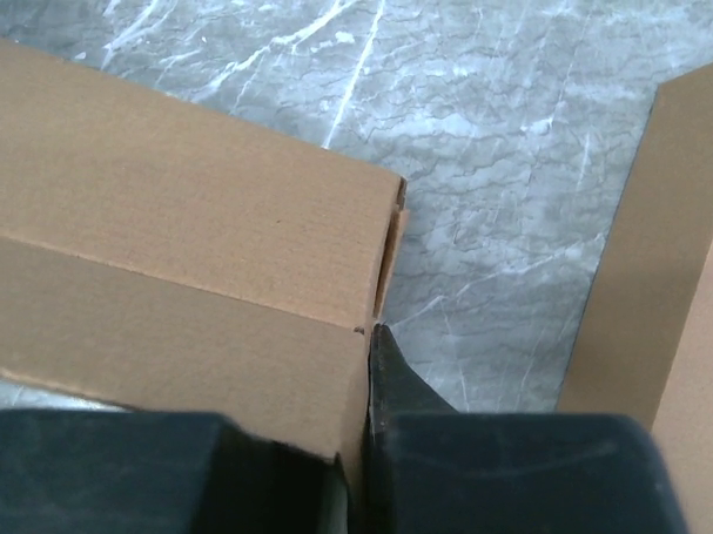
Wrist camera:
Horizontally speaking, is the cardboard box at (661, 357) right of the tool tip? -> yes
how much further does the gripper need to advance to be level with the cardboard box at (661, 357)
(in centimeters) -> 1.2
